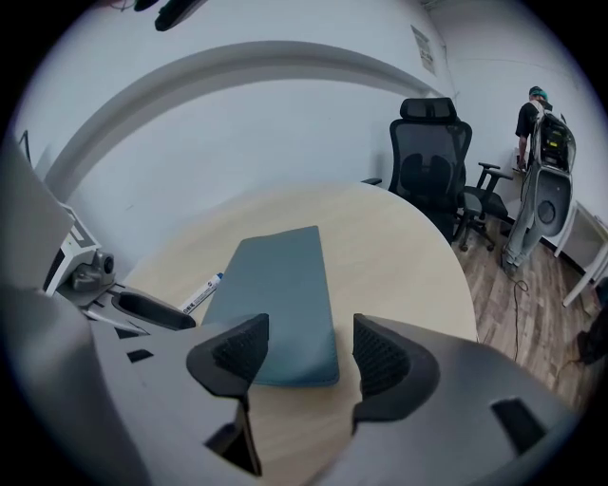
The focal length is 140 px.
Between pixel <316, 147> and pixel <370, 237>, which is at greater depth? Use a full sentence.
Of pixel <316, 147> and pixel <370, 237>, the more remote from the camera is pixel <316, 147>.
between pixel <237, 169> and pixel <203, 322> which is further from camera
Use a full sentence.
Of pixel <237, 169> and pixel <203, 322>, the camera is farther from pixel <237, 169>.
What's the distance to pixel <282, 170> from the camera position? Use a full sentence.
The distance between the camera and pixel <282, 170> comes out to 79.1 cm.
What depth does the camera see pixel <343, 360> at? Use a full sentence.
Relative to the camera, pixel <343, 360> sits at a depth of 10.1 cm.
Checking: how far is pixel <364, 271> from my camera right now? Use a full sentence.
The depth at pixel <364, 271> is 17.2 cm.
